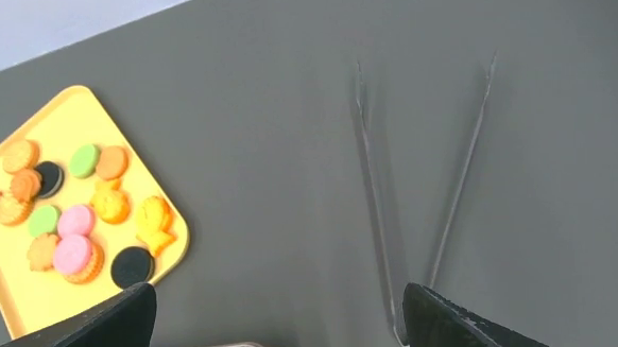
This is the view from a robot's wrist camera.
Q1. Could the gripper sweep through the whole right half of the photo and hit the brown cookie located at (41, 248)?
A1. no

Q2. To tow the yellow tray located at (35, 300) further from the centre of the photo, which side of it should the rope be tied to, right or left?
A2. left

Q3. When the brown cookie located at (41, 248) is spotted before the black cookie located at (134, 263) during a straight side-to-side glance across the photo, toward which side, left or right, is the glance moving?
A3. right

Q4. Relative to the pink cookie located at (74, 248), does the gripper go toward or away from it when sliding slightly right in the camera's view?
A4. away from

